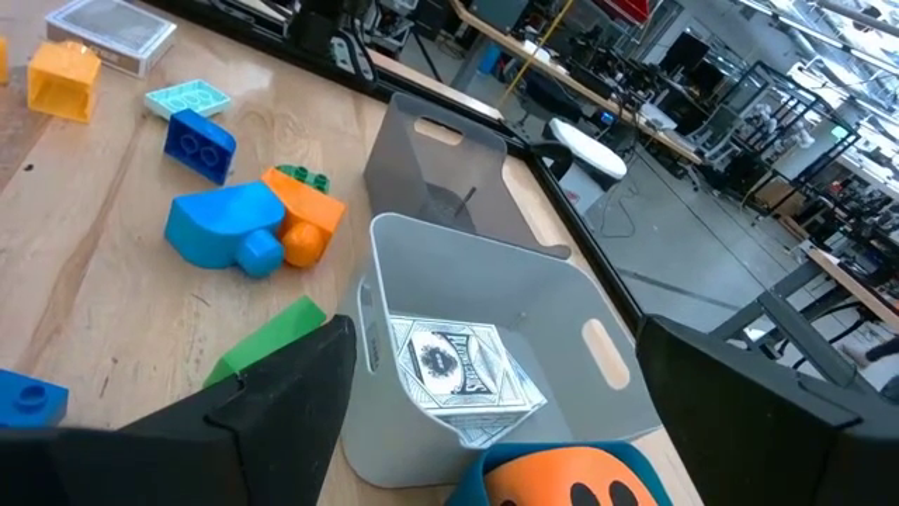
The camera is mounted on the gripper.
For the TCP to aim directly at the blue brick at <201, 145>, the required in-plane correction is 19cm to the left and 2cm up.
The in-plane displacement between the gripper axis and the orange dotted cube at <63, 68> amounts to 26cm to the left and 7cm up.
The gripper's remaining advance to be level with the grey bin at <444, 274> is 20cm.
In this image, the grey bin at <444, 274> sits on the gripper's left.
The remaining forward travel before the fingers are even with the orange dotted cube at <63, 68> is 22cm.
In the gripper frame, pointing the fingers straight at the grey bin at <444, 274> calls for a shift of 2cm to the left and 7cm down.
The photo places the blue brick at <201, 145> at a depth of 32cm.
